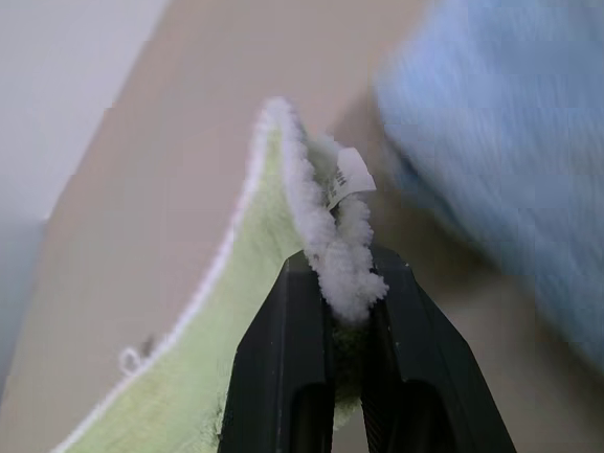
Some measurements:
Operator: Camera distance of pixel (321, 276), in inches? No need to be exact. Digits only.
Robot: 3
Operator: Depth of pixel (337, 338) from the viewer, in inches? No need to be exact. Digits only.
Robot: 3
Operator: Depth reading at pixel (377, 291), in inches? No need to be exact. Digits only.
Robot: 3
Operator: How far from the camera would you say pixel (328, 274) is, in inches? No need to be exact. Digits only.
Robot: 3
Operator: Find the real distance, not the image one, between pixel (251, 346) and pixel (377, 291). (Unit: inches) No need to be exact. Digits only.
Robot: 1
